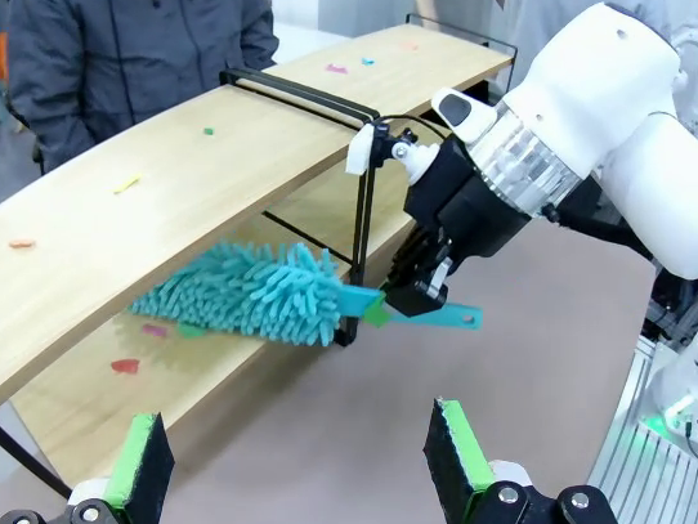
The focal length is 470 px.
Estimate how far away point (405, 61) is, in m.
0.565
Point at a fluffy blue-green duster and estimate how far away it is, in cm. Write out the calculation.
Location: (250, 291)
Endpoints: (231, 331), (246, 246)
Span in pixels = sqrt((246 - 231)^2 + (331 - 246)^2) = 86 px
Real span ≈ 8.8 cm
Distance = focal length * real span / span in pixels = 470 * 8.8 / 86 = 48.1 cm
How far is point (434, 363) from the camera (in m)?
0.654
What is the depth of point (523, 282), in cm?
75.6
